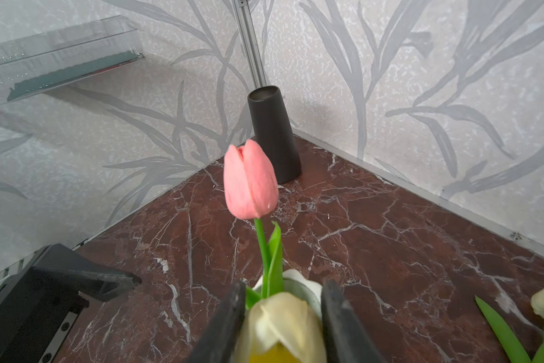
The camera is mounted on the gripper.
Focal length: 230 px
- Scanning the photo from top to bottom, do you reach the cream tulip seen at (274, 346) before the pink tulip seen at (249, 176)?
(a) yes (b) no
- (b) no
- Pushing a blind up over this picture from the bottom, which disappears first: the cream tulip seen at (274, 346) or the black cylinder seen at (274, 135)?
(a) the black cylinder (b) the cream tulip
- (b) the cream tulip
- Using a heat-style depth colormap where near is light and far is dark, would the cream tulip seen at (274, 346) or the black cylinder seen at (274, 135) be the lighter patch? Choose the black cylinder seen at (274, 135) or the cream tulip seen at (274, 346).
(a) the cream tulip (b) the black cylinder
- (a) the cream tulip
